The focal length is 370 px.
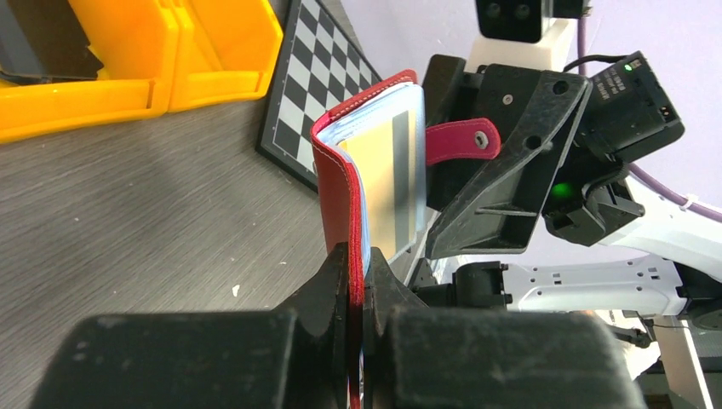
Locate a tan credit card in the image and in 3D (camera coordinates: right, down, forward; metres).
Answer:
[380, 182], at (0.009, -0.011, 0.182)

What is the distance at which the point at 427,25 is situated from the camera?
2.177 ft

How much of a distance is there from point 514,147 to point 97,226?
0.265 metres

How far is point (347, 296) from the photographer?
9.2 centimetres

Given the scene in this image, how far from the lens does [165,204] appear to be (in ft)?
0.946

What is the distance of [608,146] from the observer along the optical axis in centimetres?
25.7

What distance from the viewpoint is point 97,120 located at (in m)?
0.231

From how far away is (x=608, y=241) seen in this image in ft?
1.120

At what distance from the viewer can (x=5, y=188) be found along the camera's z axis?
210 mm

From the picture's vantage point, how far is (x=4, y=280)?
0.656ft

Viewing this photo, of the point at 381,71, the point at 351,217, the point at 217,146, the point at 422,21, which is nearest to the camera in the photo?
the point at 351,217

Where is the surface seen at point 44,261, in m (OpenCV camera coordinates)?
(-0.188, 0.033, 0.216)

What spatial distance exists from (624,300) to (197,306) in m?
0.470

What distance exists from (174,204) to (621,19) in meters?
0.691

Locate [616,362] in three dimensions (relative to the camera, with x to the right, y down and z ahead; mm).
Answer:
(22, 14, 31)

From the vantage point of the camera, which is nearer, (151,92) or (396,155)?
(396,155)

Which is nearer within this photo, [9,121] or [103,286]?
[9,121]

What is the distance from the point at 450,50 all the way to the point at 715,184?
1.693 feet
